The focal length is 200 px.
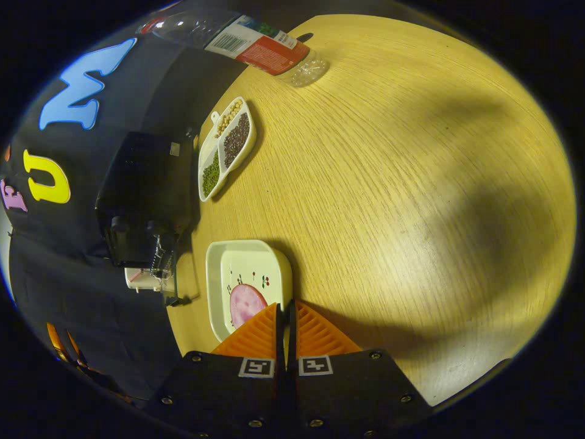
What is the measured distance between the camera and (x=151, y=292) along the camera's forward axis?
86.2 cm

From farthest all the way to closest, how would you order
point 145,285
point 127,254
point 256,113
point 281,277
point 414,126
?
point 145,285
point 127,254
point 256,113
point 281,277
point 414,126

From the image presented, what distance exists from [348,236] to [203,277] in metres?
0.270

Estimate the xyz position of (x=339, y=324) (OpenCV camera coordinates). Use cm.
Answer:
(3.3, 8.1, 11.3)

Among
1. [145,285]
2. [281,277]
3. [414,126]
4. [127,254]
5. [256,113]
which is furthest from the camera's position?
[145,285]

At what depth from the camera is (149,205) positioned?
0.829 ft

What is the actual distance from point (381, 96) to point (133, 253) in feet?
1.746

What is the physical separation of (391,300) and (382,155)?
9.6 cm

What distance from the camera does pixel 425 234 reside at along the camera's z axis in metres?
0.084

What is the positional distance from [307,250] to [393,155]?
0.093 m

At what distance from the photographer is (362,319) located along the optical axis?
10.2cm

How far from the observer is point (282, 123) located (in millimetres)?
175

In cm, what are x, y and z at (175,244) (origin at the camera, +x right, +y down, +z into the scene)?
(-22.7, 5.5, 32.7)

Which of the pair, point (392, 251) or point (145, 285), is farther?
point (145, 285)

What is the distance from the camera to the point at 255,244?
16.4 cm

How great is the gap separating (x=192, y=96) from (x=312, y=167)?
0.425 m

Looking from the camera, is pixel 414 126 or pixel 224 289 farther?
pixel 224 289

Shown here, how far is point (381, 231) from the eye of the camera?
102 millimetres

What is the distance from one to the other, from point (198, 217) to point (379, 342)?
338 mm

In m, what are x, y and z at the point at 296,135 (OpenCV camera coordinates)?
(0.004, -0.084, 0.159)

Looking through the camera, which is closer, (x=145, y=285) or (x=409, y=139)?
(x=409, y=139)

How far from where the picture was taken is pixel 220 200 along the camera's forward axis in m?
0.256

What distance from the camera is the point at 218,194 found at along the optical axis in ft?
0.868
